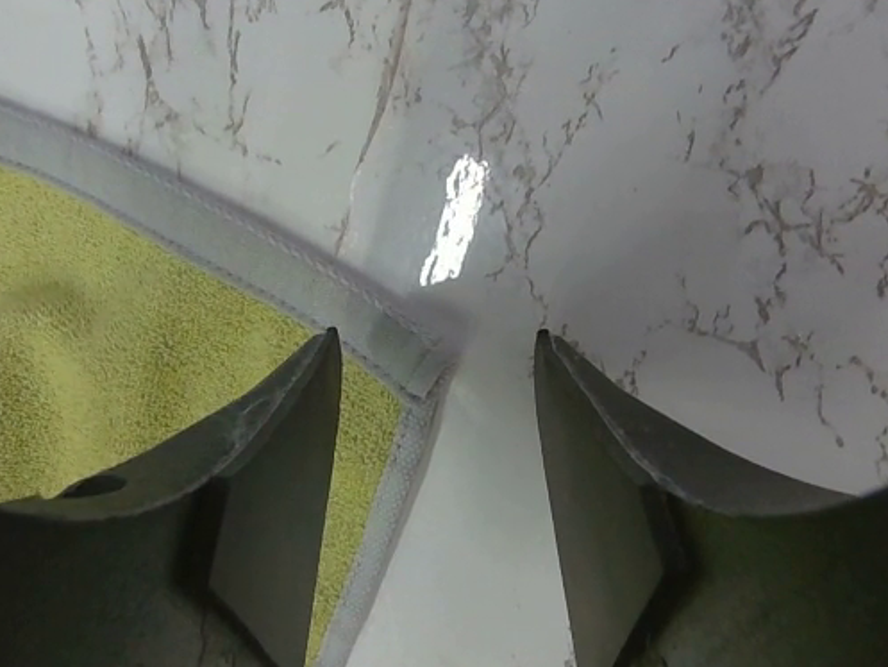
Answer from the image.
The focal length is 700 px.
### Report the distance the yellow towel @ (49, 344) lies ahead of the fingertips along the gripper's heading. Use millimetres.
about 28 millimetres

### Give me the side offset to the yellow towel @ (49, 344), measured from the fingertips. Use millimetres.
left: 109 millimetres

